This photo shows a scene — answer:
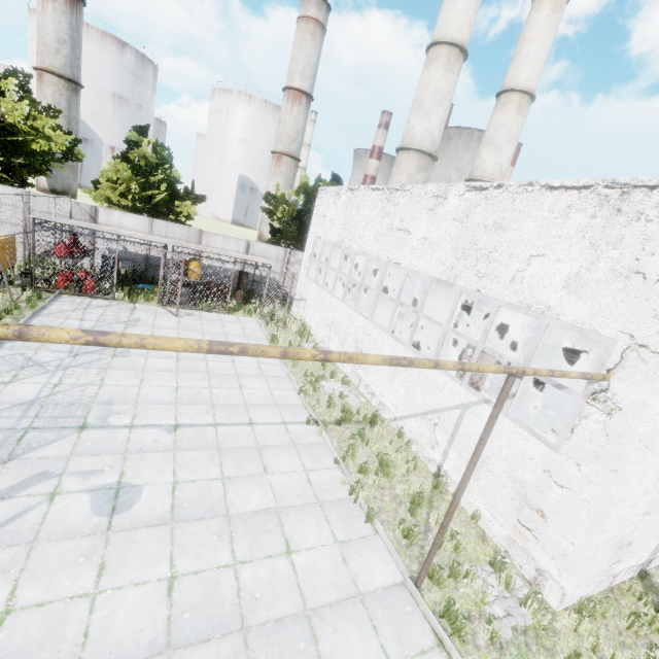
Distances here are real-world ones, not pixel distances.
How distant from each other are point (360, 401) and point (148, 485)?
685 centimetres

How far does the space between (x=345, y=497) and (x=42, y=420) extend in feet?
23.9

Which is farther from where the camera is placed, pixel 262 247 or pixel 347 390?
pixel 262 247

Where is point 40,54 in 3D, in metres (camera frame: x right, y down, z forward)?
(-41.31, -39.39, 47.12)

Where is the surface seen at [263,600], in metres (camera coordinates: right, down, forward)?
(-1.06, 4.34, 5.27)

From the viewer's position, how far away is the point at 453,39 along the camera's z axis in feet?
66.9

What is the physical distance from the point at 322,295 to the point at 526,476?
12572 millimetres

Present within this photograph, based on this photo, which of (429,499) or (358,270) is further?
(358,270)

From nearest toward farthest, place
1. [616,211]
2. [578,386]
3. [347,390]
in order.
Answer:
1. [616,211]
2. [347,390]
3. [578,386]

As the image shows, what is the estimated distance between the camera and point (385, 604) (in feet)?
18.7

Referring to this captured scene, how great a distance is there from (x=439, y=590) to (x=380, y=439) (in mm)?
4530

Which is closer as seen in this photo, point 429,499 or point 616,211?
point 616,211

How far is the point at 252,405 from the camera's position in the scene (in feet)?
34.3

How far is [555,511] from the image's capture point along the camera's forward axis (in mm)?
6562

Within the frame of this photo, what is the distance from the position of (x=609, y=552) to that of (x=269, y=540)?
6485 mm

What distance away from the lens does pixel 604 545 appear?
6023mm

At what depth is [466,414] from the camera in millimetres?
8672

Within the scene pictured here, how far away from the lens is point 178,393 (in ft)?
32.9

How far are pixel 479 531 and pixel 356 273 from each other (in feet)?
56.7

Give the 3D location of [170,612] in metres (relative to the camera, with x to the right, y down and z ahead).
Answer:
(-2.33, 4.14, 4.82)

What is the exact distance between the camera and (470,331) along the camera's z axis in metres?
15.4

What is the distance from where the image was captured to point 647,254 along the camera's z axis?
18.7ft

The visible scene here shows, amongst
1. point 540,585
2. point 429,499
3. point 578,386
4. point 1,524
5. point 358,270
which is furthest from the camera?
point 358,270
